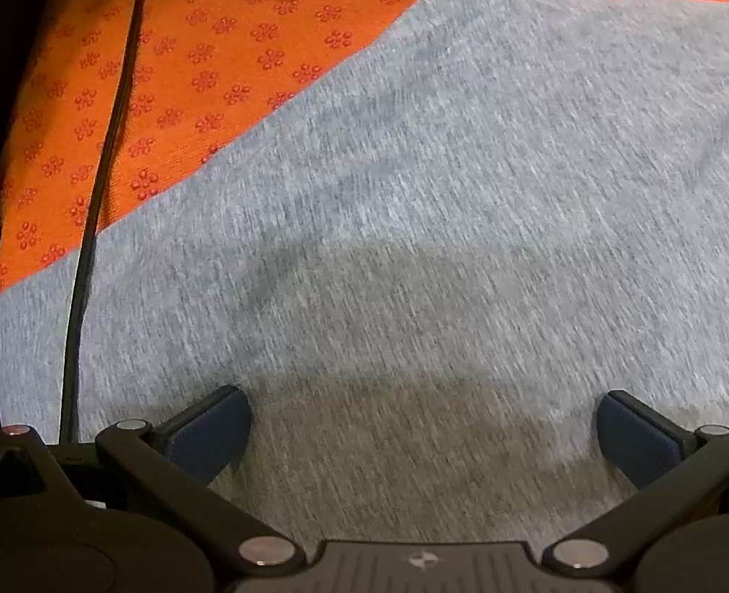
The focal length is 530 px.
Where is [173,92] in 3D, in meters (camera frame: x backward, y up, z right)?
(-0.203, 0.083, -0.082)

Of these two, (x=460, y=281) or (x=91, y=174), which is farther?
(x=91, y=174)

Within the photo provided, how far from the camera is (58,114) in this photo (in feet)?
0.677

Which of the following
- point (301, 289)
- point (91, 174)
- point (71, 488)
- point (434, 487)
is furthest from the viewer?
point (91, 174)

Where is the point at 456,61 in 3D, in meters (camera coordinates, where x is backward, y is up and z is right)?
(-0.180, 0.086, 0.032)

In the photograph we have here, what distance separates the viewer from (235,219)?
16.9 cm

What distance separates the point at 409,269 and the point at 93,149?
0.142 m

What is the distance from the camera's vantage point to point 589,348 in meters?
0.150

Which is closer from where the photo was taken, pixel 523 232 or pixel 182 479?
pixel 182 479

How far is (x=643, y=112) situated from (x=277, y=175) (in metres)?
0.134

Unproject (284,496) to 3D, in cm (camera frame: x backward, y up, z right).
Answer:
(-14.6, -5.7, -2.4)

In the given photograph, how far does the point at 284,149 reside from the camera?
0.558ft

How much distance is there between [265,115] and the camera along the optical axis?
0.631 ft

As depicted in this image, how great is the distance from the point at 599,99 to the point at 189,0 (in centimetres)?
19.4

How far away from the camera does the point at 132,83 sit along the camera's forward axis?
20.7cm

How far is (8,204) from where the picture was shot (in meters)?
0.193

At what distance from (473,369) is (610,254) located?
5.9 centimetres

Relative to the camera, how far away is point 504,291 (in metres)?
0.159

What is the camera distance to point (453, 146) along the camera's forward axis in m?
0.174

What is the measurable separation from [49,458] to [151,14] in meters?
0.225

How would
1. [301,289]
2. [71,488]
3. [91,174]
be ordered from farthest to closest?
[91,174]
[301,289]
[71,488]

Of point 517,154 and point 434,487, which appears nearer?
point 434,487

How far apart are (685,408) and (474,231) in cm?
8.8
